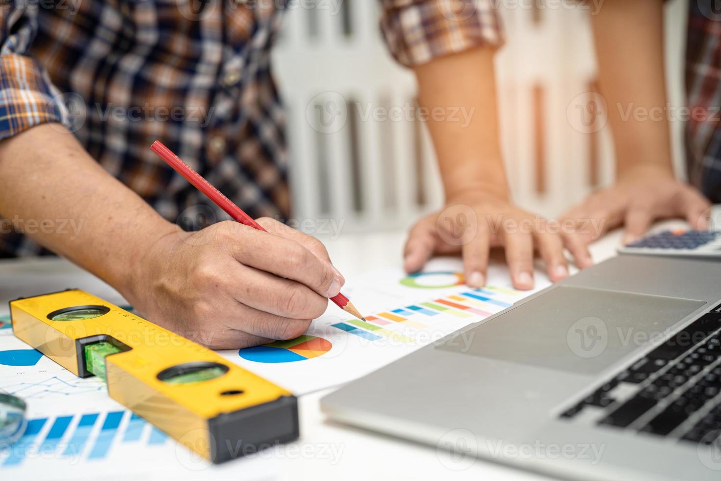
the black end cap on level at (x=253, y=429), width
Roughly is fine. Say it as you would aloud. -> two centimetres
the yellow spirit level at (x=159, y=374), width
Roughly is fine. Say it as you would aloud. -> five centimetres
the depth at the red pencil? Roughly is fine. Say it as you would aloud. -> sixty-seven centimetres
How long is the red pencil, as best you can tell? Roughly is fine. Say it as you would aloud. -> nineteen centimetres
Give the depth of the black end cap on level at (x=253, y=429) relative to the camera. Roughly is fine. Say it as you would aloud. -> fifty-two centimetres
